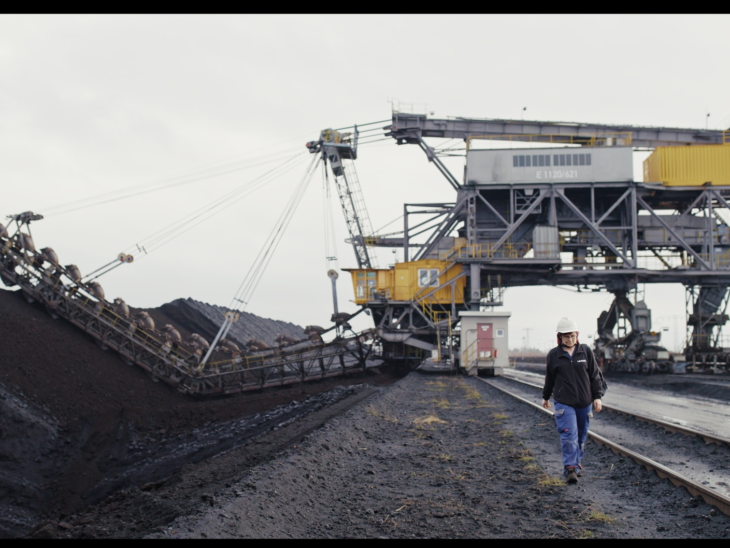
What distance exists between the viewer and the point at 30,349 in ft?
58.2

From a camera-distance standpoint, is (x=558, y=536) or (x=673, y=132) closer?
(x=558, y=536)

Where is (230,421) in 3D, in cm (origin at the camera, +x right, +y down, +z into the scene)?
(-342, 374, 1685)

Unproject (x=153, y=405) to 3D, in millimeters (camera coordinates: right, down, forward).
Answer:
(-6183, 3852, 19256)

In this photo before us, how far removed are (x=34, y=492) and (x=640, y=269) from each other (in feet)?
86.7

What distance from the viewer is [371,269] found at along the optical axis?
2958 centimetres

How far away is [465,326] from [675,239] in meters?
11.9

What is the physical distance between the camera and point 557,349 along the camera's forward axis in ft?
22.5

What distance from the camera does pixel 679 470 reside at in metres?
7.59

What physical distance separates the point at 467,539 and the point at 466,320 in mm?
21918

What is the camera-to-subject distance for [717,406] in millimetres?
17023

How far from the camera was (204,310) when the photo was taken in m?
34.3

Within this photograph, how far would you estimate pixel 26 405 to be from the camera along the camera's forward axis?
49.3ft

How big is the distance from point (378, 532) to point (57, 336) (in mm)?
17135

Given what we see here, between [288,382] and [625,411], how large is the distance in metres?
12.6

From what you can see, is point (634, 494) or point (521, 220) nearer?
point (634, 494)

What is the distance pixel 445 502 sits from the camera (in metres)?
5.94

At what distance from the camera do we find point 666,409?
1572cm

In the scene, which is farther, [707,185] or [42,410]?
[707,185]

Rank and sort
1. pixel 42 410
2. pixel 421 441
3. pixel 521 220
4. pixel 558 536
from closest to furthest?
pixel 558 536
pixel 421 441
pixel 42 410
pixel 521 220

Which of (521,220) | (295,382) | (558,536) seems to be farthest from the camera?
(521,220)

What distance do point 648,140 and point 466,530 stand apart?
3077 centimetres

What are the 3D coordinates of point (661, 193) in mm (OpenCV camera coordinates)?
(13244, -3616, 31115)
